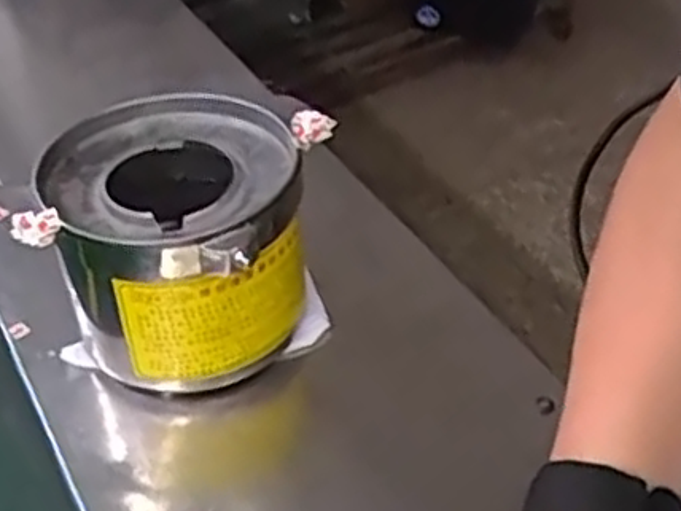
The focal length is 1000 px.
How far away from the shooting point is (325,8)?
2.171 m

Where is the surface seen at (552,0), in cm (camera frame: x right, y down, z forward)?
(45.8, -54.9, 220.0)

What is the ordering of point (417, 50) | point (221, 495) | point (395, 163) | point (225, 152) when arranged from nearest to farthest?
point (221, 495) < point (225, 152) < point (395, 163) < point (417, 50)

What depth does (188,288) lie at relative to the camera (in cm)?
49.8

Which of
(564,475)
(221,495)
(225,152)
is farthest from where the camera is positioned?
(225,152)

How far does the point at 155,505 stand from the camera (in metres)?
0.504

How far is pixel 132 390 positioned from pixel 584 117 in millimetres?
1758

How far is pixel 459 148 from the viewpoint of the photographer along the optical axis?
1962 mm

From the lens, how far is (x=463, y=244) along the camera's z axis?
68.52 inches

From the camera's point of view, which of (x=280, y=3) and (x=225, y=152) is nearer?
(x=225, y=152)

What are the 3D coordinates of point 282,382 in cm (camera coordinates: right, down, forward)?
(-3.4, 7.4, 57.7)

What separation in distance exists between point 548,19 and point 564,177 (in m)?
0.421

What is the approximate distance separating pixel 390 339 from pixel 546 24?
1757mm

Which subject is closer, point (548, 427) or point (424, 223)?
point (548, 427)

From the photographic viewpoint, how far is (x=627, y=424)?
1.123ft

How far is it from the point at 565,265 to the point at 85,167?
1412mm

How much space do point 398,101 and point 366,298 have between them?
1.403 meters

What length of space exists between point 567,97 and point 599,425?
6.253 ft

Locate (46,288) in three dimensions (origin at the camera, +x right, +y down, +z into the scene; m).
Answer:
(-0.184, 0.021, 0.619)

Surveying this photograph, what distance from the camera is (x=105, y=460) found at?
0.529 metres

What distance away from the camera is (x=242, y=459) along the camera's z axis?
21.24 inches

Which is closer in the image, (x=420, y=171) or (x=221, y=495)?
(x=221, y=495)

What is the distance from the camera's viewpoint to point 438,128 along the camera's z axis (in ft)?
6.471
